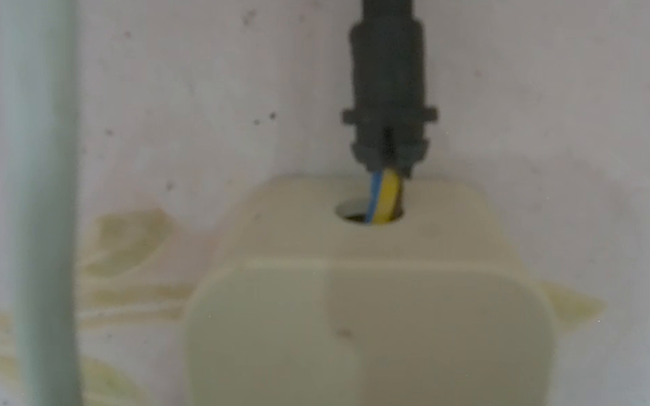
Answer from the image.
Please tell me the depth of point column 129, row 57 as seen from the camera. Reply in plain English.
About 0.078 m from the camera.
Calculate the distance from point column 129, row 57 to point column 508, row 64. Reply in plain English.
Around 0.062 m.
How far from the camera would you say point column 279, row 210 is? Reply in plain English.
Somewhere near 0.071 m.
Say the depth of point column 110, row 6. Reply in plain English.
0.075 m or so.
